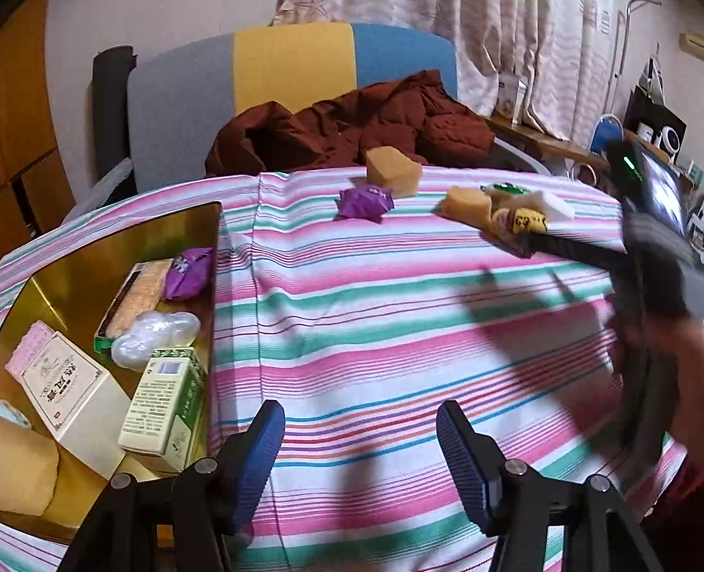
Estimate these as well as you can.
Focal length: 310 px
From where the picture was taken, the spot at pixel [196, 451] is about 14.6 cm away.
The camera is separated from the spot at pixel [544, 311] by 24.4 cm.
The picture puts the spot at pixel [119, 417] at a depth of 12.9 cm.
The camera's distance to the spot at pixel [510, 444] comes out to 15.1 cm.
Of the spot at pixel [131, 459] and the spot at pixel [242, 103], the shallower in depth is the spot at pixel [131, 459].
